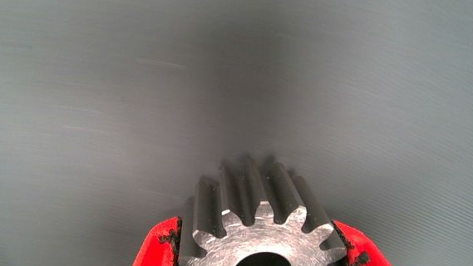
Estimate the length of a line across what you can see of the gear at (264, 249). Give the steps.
Physical span: about 4.0 cm
Endpoints: (181, 241), (342, 257)
Apparent span = sqrt((342 - 181)^2 + (257 - 241)^2) = 162 px
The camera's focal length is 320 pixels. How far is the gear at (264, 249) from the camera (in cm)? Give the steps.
Depth = focal length * physical span / apparent span = 320 * 4.0 / 162 = 7.9 cm
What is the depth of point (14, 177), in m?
0.094
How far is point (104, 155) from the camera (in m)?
0.095
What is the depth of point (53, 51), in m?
0.083
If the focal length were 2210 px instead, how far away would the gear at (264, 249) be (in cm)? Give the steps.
Depth = focal length * physical span / apparent span = 2210 * 4.0 / 162 = 54.6 cm
